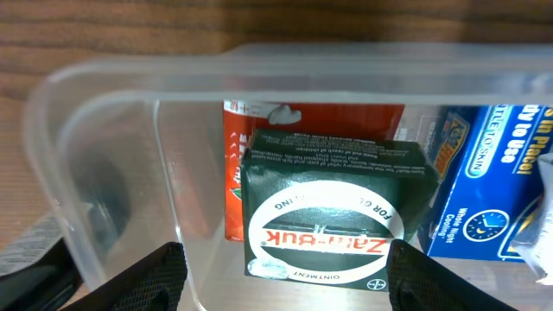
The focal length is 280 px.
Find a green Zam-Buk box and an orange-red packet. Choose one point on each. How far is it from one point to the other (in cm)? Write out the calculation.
Green Zam-Buk box: pixel (339, 191), depth: about 9.8 cm
Orange-red packet: pixel (365, 121), depth: about 11.3 cm
Gap across the image: about 3.0 cm
Depth gap = 11.3 - 9.8 = 1.5 cm
Straight-line distance = sqrt(gap across the image^2 + depth gap^2) = sqrt(3.0^2 + 1.5^2) = 3.4 cm
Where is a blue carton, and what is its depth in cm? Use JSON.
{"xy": [494, 138], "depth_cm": 11.2}
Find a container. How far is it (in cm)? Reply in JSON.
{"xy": [125, 112], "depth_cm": 15.6}
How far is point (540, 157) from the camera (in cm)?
11.4
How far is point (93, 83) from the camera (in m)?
0.149
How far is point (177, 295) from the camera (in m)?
0.091
